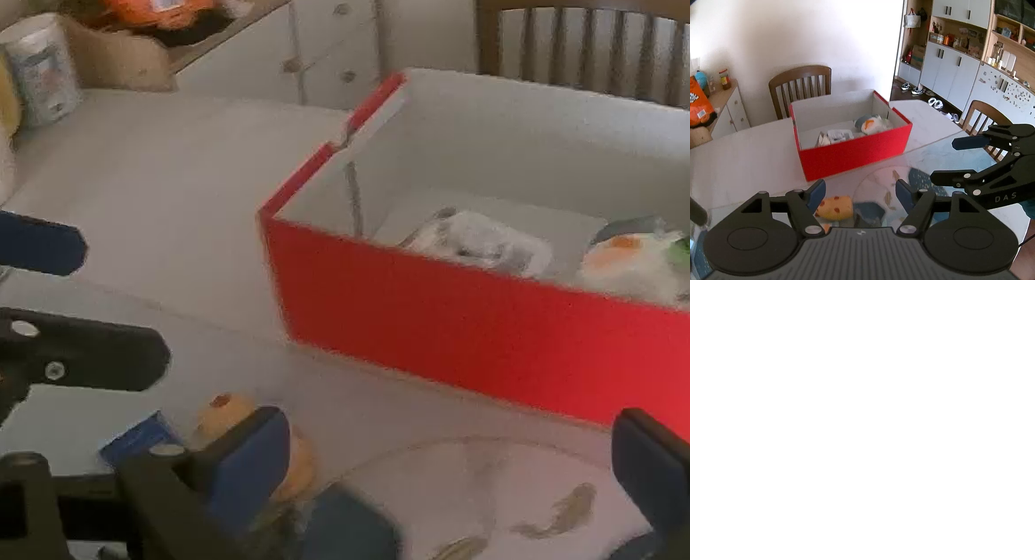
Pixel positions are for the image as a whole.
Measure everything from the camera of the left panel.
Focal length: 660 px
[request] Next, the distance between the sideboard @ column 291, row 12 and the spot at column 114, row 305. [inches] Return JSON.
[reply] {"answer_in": 26.1}
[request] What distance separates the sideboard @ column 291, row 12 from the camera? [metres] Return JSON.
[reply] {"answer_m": 0.992}
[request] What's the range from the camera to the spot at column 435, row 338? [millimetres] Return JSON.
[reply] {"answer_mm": 376}
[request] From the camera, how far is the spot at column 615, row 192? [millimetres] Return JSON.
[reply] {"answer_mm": 482}
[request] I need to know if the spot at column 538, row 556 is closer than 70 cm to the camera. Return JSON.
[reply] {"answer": true}
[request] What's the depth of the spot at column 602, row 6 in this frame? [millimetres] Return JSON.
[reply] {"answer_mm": 980}
